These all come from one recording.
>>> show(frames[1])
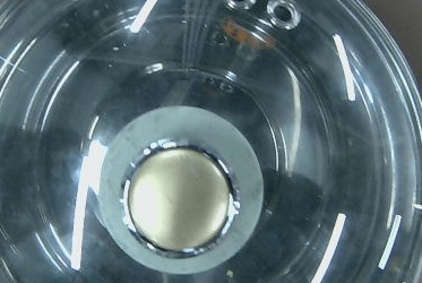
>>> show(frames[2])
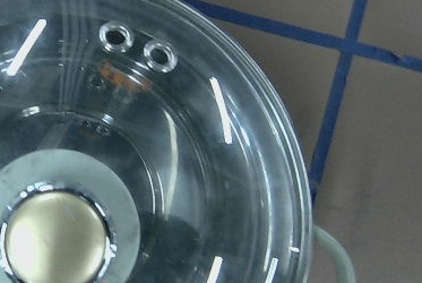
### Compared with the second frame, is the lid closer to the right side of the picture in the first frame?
Yes

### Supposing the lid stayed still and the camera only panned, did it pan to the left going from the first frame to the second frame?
No

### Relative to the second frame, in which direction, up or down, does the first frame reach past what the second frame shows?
Down

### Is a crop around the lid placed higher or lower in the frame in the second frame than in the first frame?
Lower

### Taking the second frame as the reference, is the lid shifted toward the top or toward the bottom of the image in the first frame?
Toward the top

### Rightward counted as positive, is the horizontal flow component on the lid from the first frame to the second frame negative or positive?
Negative

